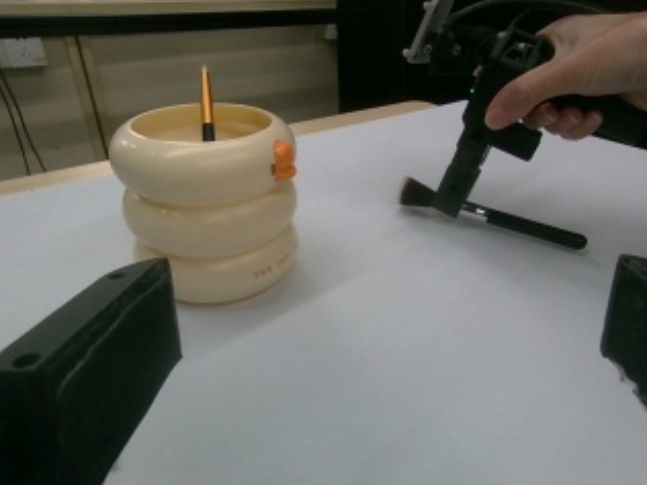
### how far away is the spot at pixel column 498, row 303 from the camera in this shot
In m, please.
Around 0.274 meters.

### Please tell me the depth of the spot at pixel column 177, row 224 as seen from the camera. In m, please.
0.239 meters from the camera.

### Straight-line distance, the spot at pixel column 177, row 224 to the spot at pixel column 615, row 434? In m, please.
Roughly 0.236 meters in a straight line.

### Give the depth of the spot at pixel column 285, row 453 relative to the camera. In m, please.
Looks like 0.189 meters.

